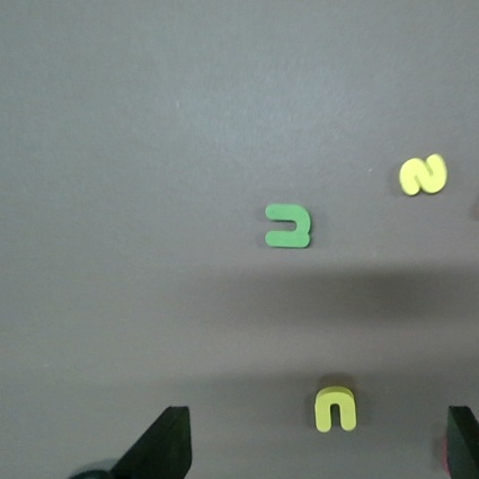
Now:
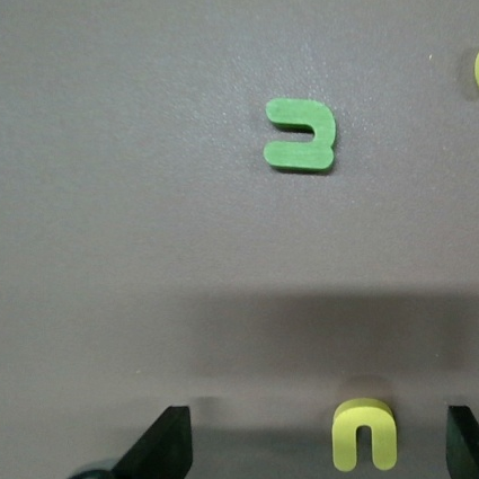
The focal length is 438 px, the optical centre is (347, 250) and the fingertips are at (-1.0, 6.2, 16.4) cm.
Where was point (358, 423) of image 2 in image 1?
[331, 402]
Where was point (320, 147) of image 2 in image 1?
[301, 233]
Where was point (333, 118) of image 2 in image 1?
[308, 215]
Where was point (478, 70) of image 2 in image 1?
[400, 181]
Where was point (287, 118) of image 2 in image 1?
[279, 217]
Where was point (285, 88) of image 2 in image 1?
[277, 198]
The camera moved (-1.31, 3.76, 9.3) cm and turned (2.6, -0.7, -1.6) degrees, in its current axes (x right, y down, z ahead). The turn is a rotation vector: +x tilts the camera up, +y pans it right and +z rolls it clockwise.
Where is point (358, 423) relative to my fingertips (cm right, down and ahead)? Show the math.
Match in image 1: (331, 402)
Lens distortion: small
Without the rotation = (331, 402) rotated by (-2.6, 0.7, 1.6) degrees = (332, 424)
Parallax in x = 332 - 358 = -26 px
Pixels from centre = 332 - 347 = -15 px
Depth = (focal length × move right - pixels from centre × move ahead) / parallax = (438 × (-1.31) - (-15) × 9.3) / (-26) = (-573.78 - (-139.5)) / (-26) = -434.28 / (-26) = 16.7 cm
Right of the camera = (x - centre x) × depth / focal length = (358 - 347) × 16.7 / 438 = 0.4 cm
Down from the camera = (y - centre y) × depth / focal length = (423 - 250) × 16.7 / 438 = 6.6 cm
Offset = (right, down, depth) - fingertips = (0.4, 6.6, 16.7) - (-1.0, 6.2, 16.4) = (1.4, 0.4, 0.3) cm
Between the fingers? yes
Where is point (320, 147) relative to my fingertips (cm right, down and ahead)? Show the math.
Match in image 1: (301, 233)
Lens distortion: small
Without the rotation = (301, 233) rotated by (-2.6, 0.7, 1.6) degrees = (307, 252)
Parallax in y = 252 - 147 = 105 px
Pixels from centre = 252 - 250 = 2 px
Depth = (focal length × move down - pixels from centre × move ahead) / parallax = (438 × 3.76 - 2 × 9.3) / 105 = (1646.88 - 18.6) / 105 = 1628.28 / 105 = 15.5 cm
Right of the camera = (x - centre x) × depth / focal length = (320 - 347) × 15.5 / 438 = -1.0 cm
Down from the camera = (y - centre y) × depth / focal length = (147 - 250) × 15.5 / 438 = -3.6 cm
Offset = (right, down, depth) - fingertips = (-1.0, -3.6, 15.5) - (-1.0, 6.2, 16.4) = (0.0, -9.8, -0.9) cm
Between the fingers? no
